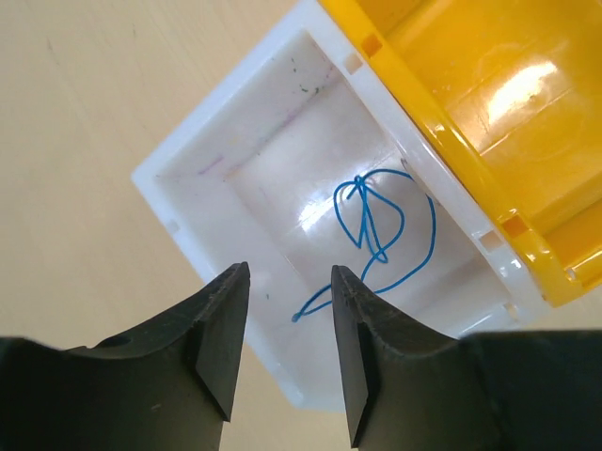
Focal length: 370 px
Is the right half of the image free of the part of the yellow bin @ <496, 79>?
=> no
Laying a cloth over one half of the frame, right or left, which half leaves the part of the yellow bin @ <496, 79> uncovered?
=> left
